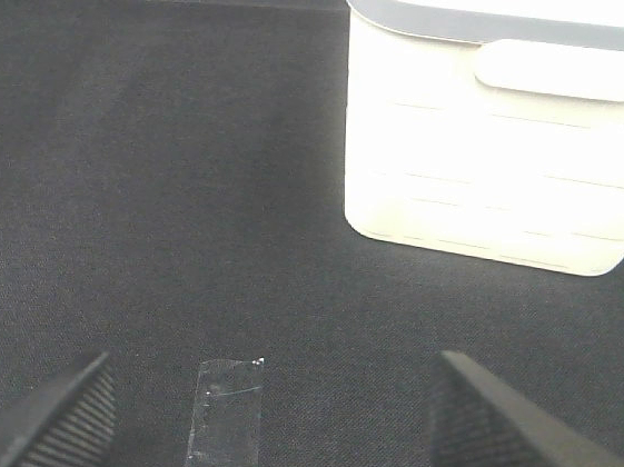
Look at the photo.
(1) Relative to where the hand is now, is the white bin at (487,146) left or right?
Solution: Going by the photo, right.
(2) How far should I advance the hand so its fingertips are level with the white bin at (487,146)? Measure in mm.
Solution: 237 mm along the approach axis.
